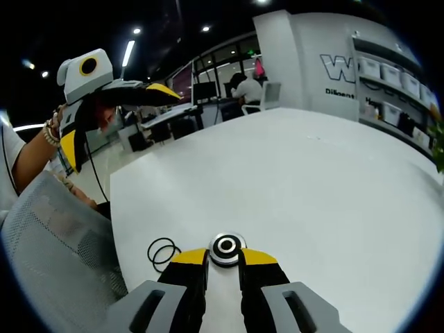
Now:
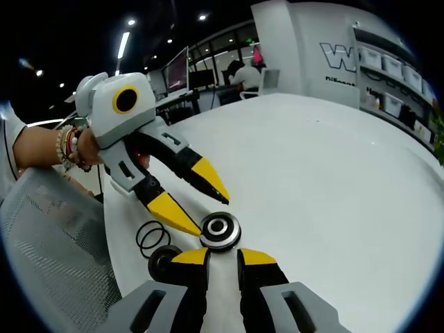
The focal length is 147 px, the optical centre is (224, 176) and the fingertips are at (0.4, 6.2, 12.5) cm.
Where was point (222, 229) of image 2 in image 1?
[231, 248]
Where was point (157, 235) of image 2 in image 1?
[169, 252]
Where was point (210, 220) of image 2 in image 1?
[220, 239]
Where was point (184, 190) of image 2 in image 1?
[190, 206]
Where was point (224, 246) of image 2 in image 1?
[232, 263]
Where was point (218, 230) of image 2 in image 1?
[227, 249]
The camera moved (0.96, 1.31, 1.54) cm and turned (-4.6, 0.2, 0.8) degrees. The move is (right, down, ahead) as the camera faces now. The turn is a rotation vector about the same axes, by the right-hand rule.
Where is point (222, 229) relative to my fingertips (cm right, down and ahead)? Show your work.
Match in image 1: (231, 248)
Lens distortion: small
Without the rotation = (231, 248) rotated by (4.6, -0.2, -0.8) degrees = (231, 234)
Parallax in x = 231 − 222 = 9 px, too small to triangulate
Estimated depth ≈ 13.1 cm
Right of the camera ≈ -0.2 cm
Down from the camera ≈ 5.0 cm
Offset = (right, down, depth) − fingertips = (-0.2, 5.0, 13.1) − (0.4, 6.2, 12.5) = (-0.6, -1.2, 0.6) cm
Would closing now pinch that exact spot? maybe
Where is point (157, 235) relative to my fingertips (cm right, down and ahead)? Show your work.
Match in image 1: (169, 252)
Lens distortion: too large to triangulate
Estimated depth ≈ 15.8 cm
Right of the camera ≈ -8.2 cm
Down from the camera ≈ 7.3 cm
Offset = (right, down, depth) − fingertips = (-8.2, 7.3, 15.8) − (0.4, 6.2, 12.5) = (-8.6, 1.1, 3.3) cm
Would closing now pinch that exact spot? no
